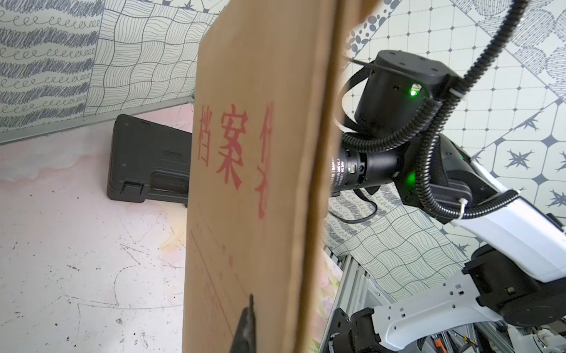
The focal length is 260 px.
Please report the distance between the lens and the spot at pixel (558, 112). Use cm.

57.6 centimetres

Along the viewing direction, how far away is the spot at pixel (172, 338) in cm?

42.1 centimetres

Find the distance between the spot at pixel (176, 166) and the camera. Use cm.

55.3 centimetres

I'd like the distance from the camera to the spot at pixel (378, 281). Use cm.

88.8 centimetres

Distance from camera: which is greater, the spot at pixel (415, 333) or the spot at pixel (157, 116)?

the spot at pixel (157, 116)

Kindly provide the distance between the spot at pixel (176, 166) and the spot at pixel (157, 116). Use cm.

24.0 centimetres

